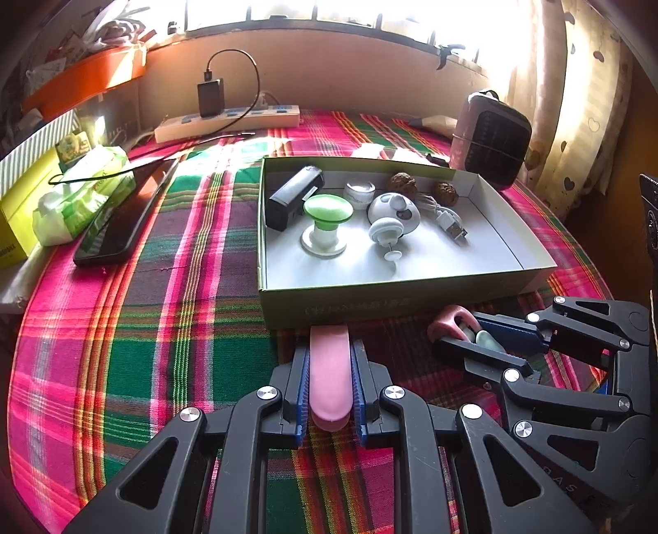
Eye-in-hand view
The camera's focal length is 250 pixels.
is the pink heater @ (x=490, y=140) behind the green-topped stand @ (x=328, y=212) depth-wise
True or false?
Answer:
true
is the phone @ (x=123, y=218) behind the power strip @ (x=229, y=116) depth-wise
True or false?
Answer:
false
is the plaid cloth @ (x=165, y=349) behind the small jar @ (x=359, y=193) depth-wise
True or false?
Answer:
false
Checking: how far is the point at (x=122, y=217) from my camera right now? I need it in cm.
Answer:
18.1 centimetres
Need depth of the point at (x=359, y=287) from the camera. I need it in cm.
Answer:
11.7 centimetres
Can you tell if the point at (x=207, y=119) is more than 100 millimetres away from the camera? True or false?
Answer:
true
